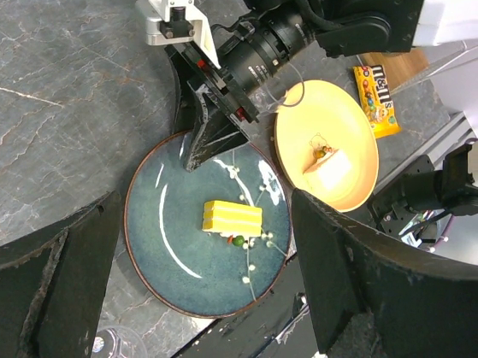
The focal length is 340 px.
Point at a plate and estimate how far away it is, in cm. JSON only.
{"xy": [170, 247], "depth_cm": 36.6}
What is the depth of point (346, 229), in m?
0.096
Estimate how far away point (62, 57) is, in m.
0.373
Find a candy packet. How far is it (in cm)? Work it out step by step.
Position in the image: (375, 100)
Edges: (366, 65), (386, 136)
Size in pixels = √((386 − 366)² + (136 − 65)²) = 74 px
True size ≈ 12.7 cm
Distance from the camera = focal length × true size / size in pixels = 340 × 12.7 / 74 = 58.4 cm
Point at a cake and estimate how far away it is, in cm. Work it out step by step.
Position in the image: (232, 216)
Edges: (202, 216), (262, 221)
Size in pixels = √((262 − 202)² + (221 − 216)²) = 60 px
True size ≈ 7.2 cm
Distance from the camera = focal length × true size / size in pixels = 340 × 7.2 / 60 = 40.8 cm
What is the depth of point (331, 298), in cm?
10.0
